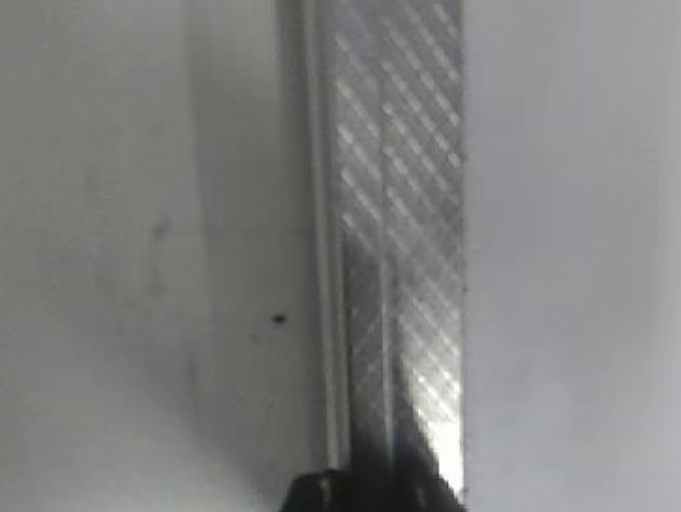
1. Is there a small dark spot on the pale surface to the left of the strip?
Yes, there is.
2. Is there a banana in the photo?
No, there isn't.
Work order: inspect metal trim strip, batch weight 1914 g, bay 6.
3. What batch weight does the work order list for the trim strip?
The listed batch weight is 1914 g.
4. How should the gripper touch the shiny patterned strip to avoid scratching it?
Gently, without scraping along it.
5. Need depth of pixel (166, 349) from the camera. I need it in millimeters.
roughly 109 mm
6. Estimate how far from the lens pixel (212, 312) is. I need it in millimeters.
roughly 109 mm
